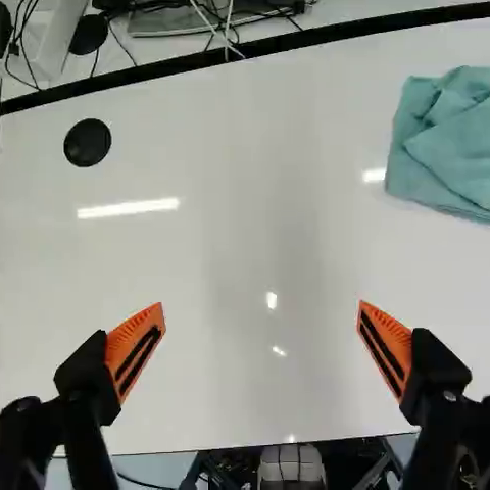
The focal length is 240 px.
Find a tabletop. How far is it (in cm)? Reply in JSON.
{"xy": [227, 264], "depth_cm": 36.9}
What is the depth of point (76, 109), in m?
0.431
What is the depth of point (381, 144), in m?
0.368
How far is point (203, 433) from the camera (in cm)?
34.3
